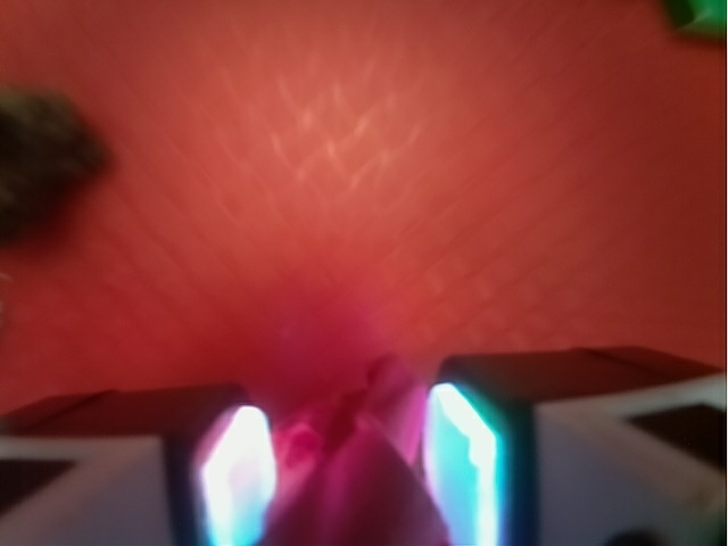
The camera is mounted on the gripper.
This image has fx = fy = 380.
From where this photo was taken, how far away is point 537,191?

8.7 centimetres or so.

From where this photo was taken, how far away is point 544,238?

8.8 centimetres or so.

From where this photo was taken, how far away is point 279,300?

8.3 centimetres or so.

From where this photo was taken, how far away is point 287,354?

8.4 centimetres or so.

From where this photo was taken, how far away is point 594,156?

8.7 centimetres or so.

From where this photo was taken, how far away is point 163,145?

7.7 centimetres or so.

